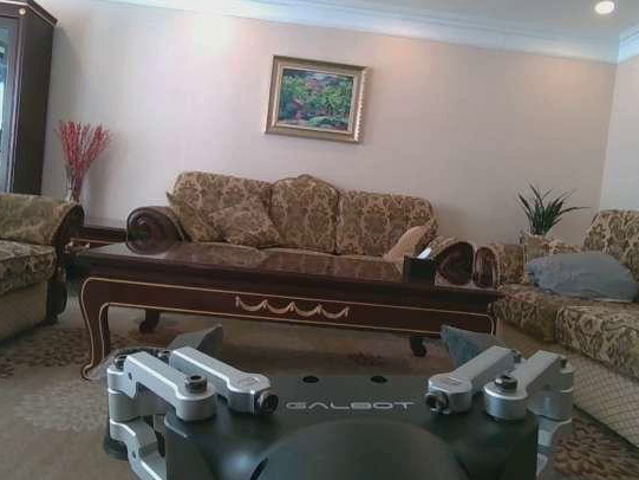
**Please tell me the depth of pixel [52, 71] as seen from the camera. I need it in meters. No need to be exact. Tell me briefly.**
Approximately 3.7 meters.

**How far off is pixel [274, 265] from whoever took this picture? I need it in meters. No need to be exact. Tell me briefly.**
About 1.9 meters from the camera.

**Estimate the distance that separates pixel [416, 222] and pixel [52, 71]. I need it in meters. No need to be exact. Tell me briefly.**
They're about 3.2 meters apart.

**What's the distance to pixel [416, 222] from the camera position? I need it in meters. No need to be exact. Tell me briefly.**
3.6 meters or so.

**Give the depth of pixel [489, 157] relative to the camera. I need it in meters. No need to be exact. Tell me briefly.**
Looks like 4.0 meters.

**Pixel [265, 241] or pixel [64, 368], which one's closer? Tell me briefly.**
Closer: pixel [64, 368]

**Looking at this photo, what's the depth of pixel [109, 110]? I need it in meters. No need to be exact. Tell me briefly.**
Approximately 3.7 meters.

